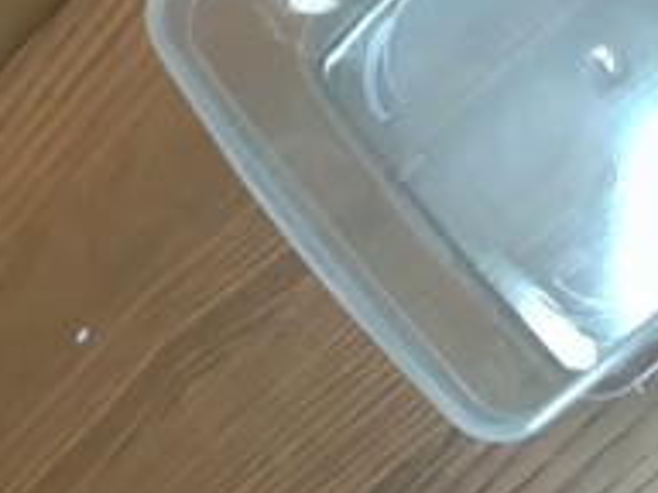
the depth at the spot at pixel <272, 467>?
45.4 cm

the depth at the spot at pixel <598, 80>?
40.4 cm

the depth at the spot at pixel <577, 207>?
40.5 cm

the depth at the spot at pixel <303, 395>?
45.0 cm

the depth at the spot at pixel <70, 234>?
50.1 cm

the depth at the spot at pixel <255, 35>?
41.2 cm

